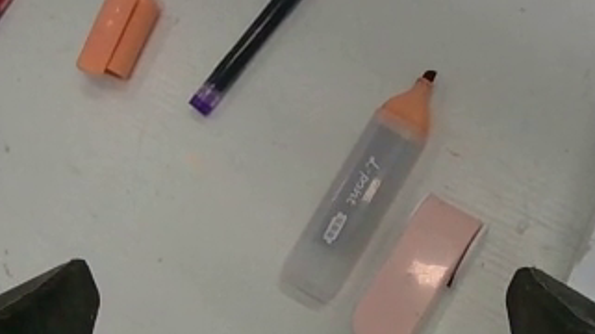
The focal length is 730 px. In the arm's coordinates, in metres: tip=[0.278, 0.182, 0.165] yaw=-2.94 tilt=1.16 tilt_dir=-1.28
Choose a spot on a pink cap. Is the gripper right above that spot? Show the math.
Pink cap: pixel (397, 305)
Where the gripper would land: (375, 331)
Error right in the image ≈ 0.008 m
Error up in the image ≈ 0.009 m
Image right, in the arm's axes = (cos(yaw), sin(yaw)) = (cos(-2.94), sin(-2.94)) = (-0.980, -0.200)
Image up, in the arm's axes = (-sin(yaw), cos(yaw)) = (0.200, -0.980)
Move = error right * image right + error up * image up = 0.008 * (-0.980, -0.200) + 0.009 * (0.200, -0.980) = (-0.006, -0.010) m
Target = tip + move = (0.278, 0.182) + (-0.006, -0.010) = (0.272, 0.172) m
Length of the move = sqrt((-0.006)^2 + (-0.010)^2) = 0.012 m
Lined up (within 0.02 m)? 0.012 < 0.02, so yes
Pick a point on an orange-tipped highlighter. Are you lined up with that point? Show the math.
Orange-tipped highlighter: pixel (343, 221)
Where the gripper would land: (375, 331)
Error right in the image ≈ -0.015 m
Error up in the image ≈ 0.045 m
Image right, in the arm's axes = (cos(yaw), sin(yaw)) = (cos(-2.94), sin(-2.94)) = (-0.980, -0.200)
Image up, in the arm's axes = (-sin(yaw), cos(yaw)) = (0.200, -0.980)
Move = error right * image right + error up * image up = -0.015 * (-0.980, -0.200) + 0.045 * (0.200, -0.980) = (0.024, -0.041) m
Target = tip + move = (0.278, 0.182) + (0.024, -0.041) = (0.302, 0.141) m
Length of the move = sqrt(0.024^2 + (-0.041)^2) = 0.048 m
Lined up (within 0.02 m)? 0.048 >= 0.02, so no
